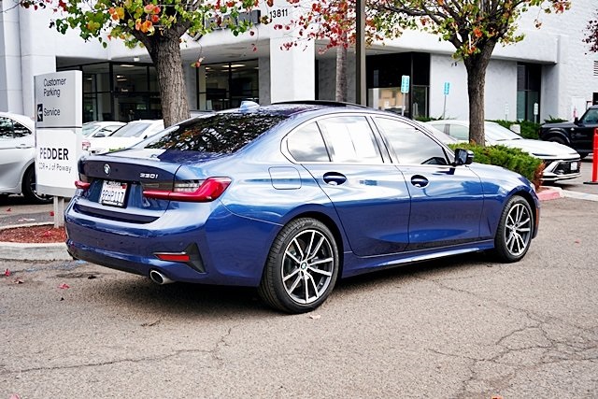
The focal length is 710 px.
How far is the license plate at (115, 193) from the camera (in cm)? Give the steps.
Opposite edges: (100, 191), (125, 196)
Physical span ~ 16.3 cm
Span in pixels = sqrt((125 - 100)**2 + (196 - 191)**2) = 25 px
Depth = focal length * physical span / span in pixels = 710 * 16.3 / 25 = 462.9 cm
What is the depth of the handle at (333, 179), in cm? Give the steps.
Opposite edges: (323, 178), (346, 178)
Physical span ~ 16.1 cm
Span in pixels = 346 - 323 = 23 px
Depth = focal length * physical span / span in pixels = 710 * 16.1 / 23 = 497.0 cm
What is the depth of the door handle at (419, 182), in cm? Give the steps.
Opposite edges: (410, 181), (428, 181)
Physical span ~ 14.2 cm
Span in pixels = 428 - 410 = 18 px
Depth = focal length * physical span / span in pixels = 710 * 14.2 / 18 = 560.1 cm
